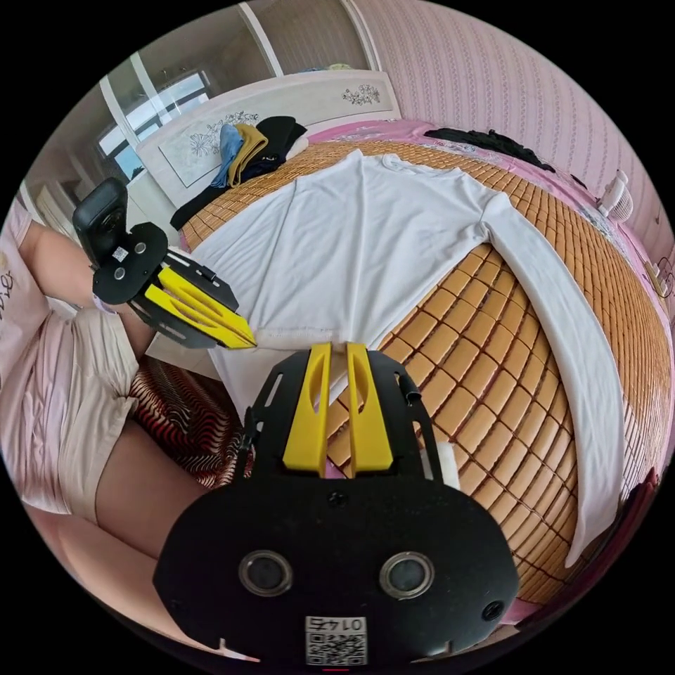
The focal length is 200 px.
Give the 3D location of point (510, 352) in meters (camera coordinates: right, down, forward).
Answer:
(0.173, 0.009, 0.154)

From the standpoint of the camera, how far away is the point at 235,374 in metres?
0.22

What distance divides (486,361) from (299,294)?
22.1 centimetres

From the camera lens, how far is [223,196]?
0.61 m

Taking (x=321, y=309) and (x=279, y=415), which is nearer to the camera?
(x=279, y=415)

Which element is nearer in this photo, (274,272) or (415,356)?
(415,356)

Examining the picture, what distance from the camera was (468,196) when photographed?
27.3 centimetres

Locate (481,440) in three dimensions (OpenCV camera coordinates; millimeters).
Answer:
(124, 84, 132)

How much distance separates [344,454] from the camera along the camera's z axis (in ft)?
0.51

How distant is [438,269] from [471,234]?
0.10m

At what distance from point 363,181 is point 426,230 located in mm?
240

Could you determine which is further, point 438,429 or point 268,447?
point 438,429

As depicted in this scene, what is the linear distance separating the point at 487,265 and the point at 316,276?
0.23 m

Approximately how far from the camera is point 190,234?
496mm

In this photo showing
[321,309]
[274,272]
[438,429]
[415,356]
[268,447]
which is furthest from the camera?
[274,272]

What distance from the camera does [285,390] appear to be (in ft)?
0.28

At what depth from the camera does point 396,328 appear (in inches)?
7.70

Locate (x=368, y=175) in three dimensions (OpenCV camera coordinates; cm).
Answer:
(7.1, -40.9, 37.2)

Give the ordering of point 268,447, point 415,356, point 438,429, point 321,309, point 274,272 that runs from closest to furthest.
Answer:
point 268,447 → point 438,429 → point 415,356 → point 321,309 → point 274,272

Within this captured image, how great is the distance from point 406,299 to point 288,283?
0.500 ft

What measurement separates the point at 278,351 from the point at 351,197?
0.34m

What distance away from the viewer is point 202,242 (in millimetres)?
373

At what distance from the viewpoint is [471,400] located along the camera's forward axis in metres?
0.15
